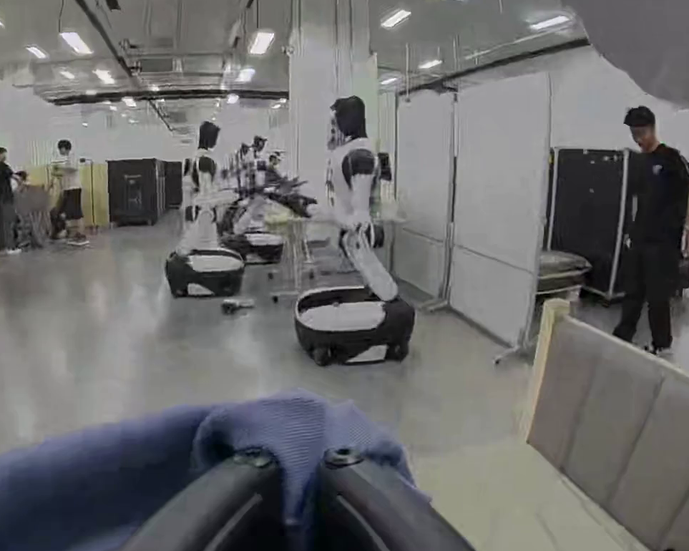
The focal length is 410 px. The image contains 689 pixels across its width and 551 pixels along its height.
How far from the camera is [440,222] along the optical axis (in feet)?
10.81

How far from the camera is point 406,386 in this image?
2150mm

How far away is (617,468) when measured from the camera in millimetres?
673

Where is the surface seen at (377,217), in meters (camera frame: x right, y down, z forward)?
(0.200, -0.344, 2.416)

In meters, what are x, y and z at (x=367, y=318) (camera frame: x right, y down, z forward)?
(0.131, 0.245, 2.288)

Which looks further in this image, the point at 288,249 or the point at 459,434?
the point at 288,249

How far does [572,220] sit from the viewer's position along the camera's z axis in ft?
12.19

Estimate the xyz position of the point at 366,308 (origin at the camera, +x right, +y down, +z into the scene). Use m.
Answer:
(0.130, 0.192, 2.344)

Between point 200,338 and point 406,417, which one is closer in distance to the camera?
point 406,417

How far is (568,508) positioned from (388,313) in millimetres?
1659

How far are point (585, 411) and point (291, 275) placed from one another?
3590mm

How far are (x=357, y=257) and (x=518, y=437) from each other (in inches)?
59.98

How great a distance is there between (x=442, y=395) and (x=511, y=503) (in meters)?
1.33

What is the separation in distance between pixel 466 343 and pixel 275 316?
1.44 meters

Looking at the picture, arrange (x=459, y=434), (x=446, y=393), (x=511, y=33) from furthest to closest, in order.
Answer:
(x=511, y=33), (x=446, y=393), (x=459, y=434)

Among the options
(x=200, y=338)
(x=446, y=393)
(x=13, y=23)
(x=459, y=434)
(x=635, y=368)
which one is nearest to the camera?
(x=635, y=368)

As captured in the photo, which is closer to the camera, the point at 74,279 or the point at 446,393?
the point at 446,393

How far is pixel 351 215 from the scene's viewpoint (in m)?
2.14

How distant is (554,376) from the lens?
35.14 inches

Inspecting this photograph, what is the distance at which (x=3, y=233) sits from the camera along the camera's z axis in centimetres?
473.2

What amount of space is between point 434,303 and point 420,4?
21.172ft

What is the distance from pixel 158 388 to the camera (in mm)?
1990

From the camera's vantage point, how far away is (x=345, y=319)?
7.504ft
